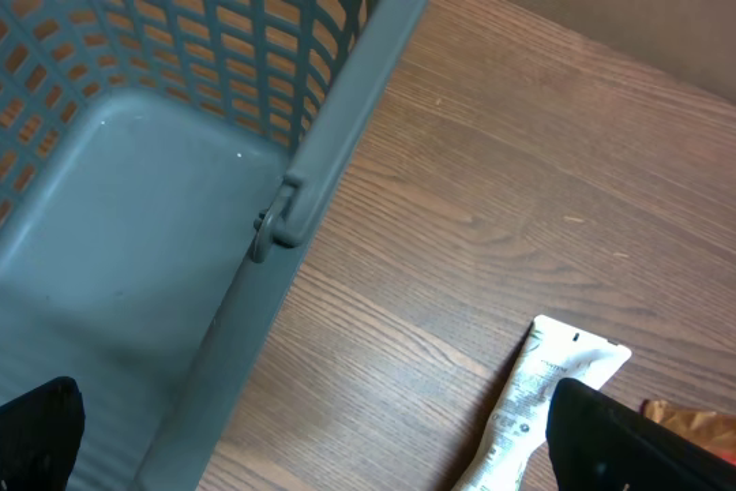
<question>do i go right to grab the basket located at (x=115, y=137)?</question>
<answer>nope</answer>
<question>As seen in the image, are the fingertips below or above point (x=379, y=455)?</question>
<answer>above</answer>
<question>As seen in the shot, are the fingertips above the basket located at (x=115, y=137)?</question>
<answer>nope</answer>
